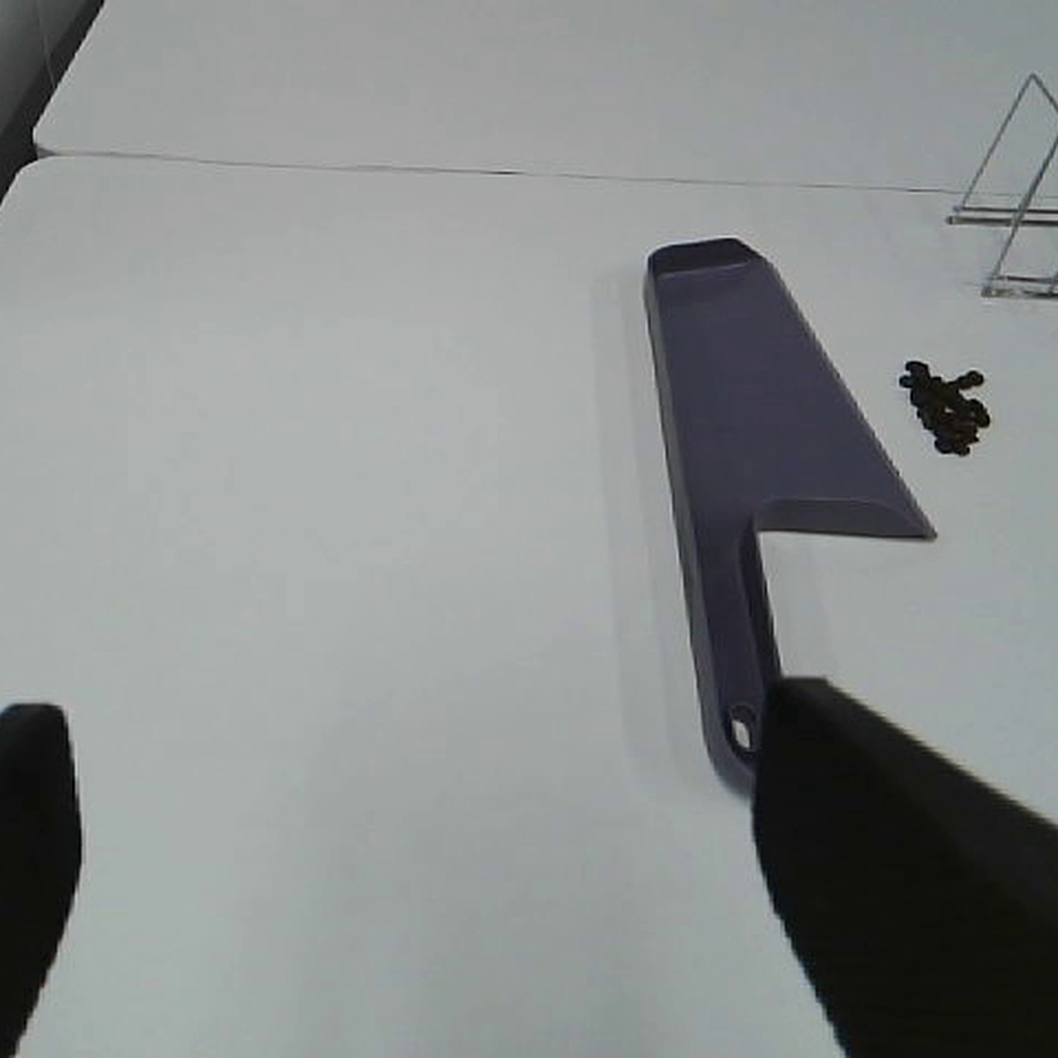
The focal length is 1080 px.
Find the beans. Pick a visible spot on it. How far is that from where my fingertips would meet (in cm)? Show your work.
Where the fingertips would meet: at (405, 766), depth ≈ 12.1 cm
Beans: at (948, 406), depth ≈ 56.3 cm
Forward = object depth − fingertip depth = 56.3 − 12.1 = 44.2 cm
Right of the fingertips ≈ 27.9 cm
Down from the fingertips ≈ -7.0 cm
Straight-line distance = √(forward² + right² + down²) = √(44.2² + 27.9² + (-7.0)²) = 52.7 cm
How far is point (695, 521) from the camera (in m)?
0.500
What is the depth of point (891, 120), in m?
0.765
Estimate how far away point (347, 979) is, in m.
0.363
